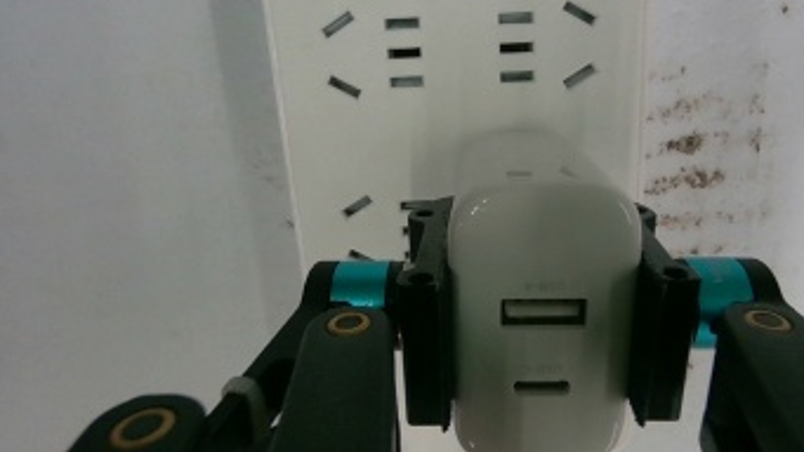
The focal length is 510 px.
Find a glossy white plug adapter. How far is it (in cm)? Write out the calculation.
Pixel: (545, 224)
Edge pixels: (456, 297), (633, 297)
Size in the image = 633 − 456 = 177 px
Physical size ≈ 2.9 cm
Depth = focal length × physical size ÷ size in the image = 510 × 2.9 ÷ 177 = 8.4 cm
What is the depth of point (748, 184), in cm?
15.4
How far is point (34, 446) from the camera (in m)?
0.17
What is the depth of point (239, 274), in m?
0.16
